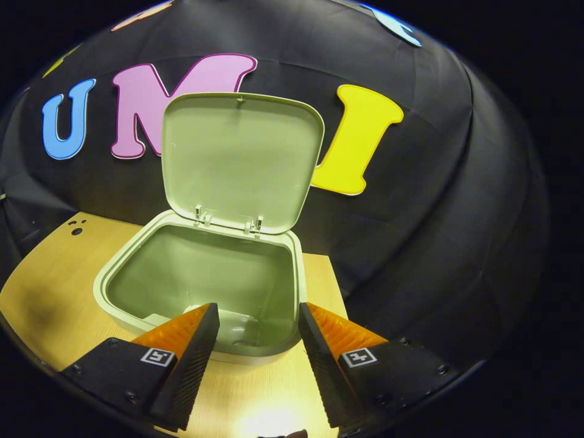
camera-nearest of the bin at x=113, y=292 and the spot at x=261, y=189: The bin at x=113, y=292.
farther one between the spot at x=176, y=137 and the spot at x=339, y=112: The spot at x=339, y=112.
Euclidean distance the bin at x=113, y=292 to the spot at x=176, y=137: 208 mm.
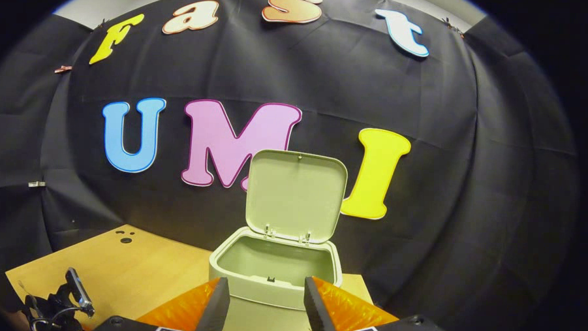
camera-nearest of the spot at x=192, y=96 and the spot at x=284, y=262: The spot at x=284, y=262.
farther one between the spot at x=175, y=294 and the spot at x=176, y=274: The spot at x=176, y=274.
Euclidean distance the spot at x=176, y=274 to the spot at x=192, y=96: 627 mm.
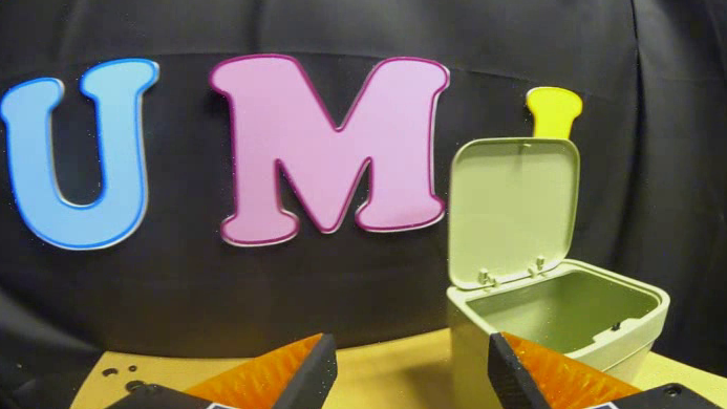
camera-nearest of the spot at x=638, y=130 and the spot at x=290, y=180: The spot at x=290, y=180.
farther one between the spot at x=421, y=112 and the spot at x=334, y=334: The spot at x=334, y=334.
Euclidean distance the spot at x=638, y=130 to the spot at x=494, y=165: 701 mm.
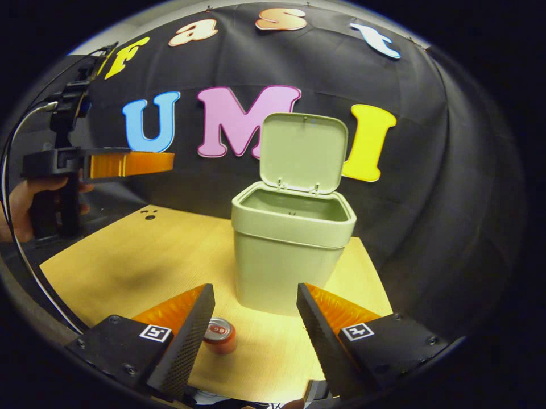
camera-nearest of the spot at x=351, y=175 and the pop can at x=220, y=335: The pop can at x=220, y=335.
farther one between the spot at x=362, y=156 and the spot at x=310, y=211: The spot at x=362, y=156.
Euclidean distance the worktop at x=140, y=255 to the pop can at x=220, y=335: 445 mm.
